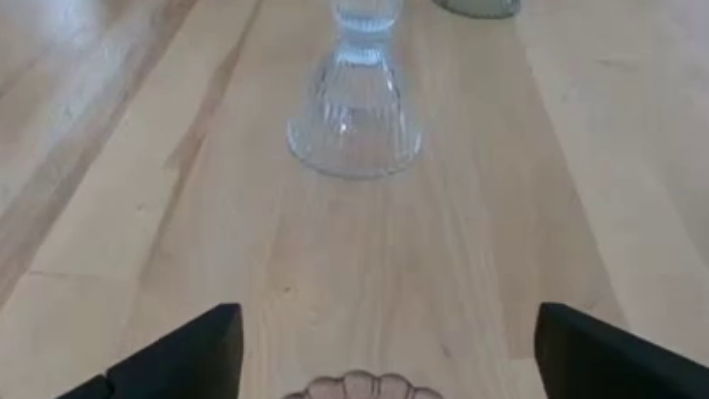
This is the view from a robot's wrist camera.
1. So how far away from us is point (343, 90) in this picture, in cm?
That's 28.2 centimeters.
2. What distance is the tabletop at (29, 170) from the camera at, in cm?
Estimated at 26.7 centimeters.
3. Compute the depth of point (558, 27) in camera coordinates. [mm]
438 millimeters, roughly.
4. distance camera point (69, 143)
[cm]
Depth: 28.5 centimeters.
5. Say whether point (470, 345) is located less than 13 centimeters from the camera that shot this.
Nope
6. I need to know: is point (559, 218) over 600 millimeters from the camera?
Nope
